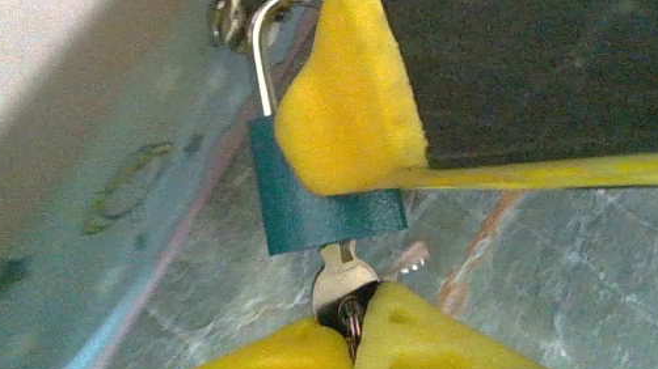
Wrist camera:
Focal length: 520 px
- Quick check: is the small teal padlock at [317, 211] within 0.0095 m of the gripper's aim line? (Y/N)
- N.
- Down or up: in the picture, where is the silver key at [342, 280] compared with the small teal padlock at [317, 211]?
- Down.
